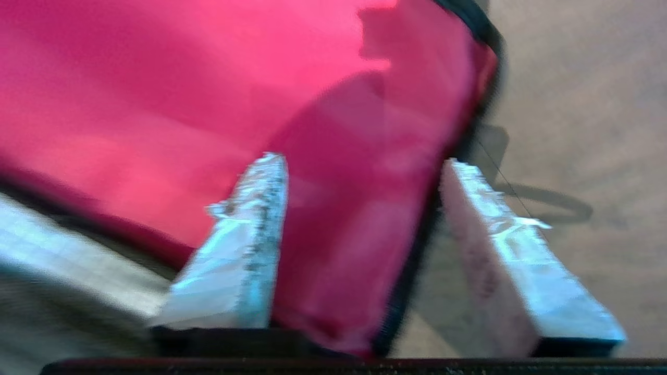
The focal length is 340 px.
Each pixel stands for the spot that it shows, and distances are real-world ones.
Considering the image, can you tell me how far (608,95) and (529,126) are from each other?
0.120ft

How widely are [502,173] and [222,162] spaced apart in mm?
157

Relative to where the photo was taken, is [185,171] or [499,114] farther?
[499,114]

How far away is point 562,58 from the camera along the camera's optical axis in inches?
6.29

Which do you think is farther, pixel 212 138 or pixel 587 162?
pixel 587 162

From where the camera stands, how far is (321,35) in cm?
14.7

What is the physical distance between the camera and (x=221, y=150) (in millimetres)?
142

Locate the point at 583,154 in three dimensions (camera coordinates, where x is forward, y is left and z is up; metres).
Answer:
(0.182, -0.137, 0.018)

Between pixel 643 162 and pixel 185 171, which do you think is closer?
pixel 185 171

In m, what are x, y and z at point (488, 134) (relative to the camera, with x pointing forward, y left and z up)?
(0.187, -0.086, 0.031)

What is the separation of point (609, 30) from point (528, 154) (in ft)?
0.219

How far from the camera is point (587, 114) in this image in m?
0.171

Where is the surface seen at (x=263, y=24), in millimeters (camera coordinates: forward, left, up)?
(142, 30, 69)

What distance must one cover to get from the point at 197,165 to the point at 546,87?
0.172m

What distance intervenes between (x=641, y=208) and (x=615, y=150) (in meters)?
0.045

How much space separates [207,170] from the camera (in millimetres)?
140

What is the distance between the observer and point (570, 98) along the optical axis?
0.553 feet

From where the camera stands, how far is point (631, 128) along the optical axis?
6.70 inches

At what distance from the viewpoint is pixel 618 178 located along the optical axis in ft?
0.609

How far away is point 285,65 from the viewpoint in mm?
146

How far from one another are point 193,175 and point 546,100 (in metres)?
0.175
